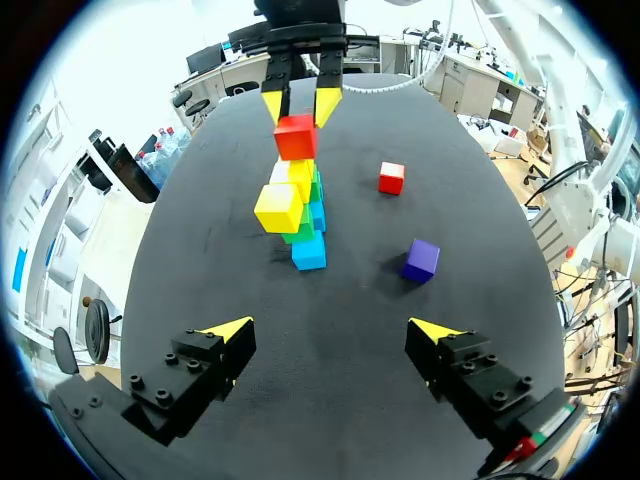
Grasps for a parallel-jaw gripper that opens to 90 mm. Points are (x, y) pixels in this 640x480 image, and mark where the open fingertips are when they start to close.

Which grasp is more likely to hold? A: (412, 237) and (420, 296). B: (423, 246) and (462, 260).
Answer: A

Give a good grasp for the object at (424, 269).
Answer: [[395, 256], [439, 273]]

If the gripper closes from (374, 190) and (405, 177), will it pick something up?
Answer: Yes

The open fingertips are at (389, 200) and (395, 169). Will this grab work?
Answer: Yes

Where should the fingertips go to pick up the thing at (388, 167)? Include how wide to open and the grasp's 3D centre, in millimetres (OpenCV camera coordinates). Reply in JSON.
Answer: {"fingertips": [[372, 179], [409, 187]], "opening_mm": 52, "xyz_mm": [82, -83, 268]}

